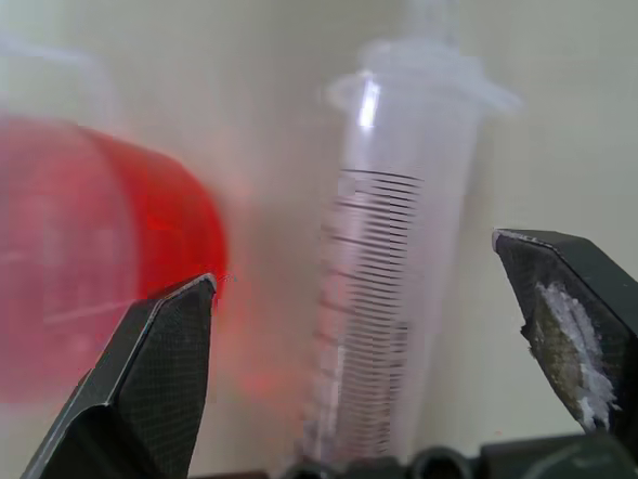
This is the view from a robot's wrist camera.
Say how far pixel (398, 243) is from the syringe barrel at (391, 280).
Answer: 0.9 cm
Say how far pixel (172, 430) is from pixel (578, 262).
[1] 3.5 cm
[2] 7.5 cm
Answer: 2
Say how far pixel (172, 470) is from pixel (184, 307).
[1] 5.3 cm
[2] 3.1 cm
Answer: 2
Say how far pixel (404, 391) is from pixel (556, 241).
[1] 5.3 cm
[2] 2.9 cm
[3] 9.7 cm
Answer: 1
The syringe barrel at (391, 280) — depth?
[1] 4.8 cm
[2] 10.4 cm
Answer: 2
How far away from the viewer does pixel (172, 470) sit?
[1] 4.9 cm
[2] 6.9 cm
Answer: 2
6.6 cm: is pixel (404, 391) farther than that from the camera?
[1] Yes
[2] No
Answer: 1
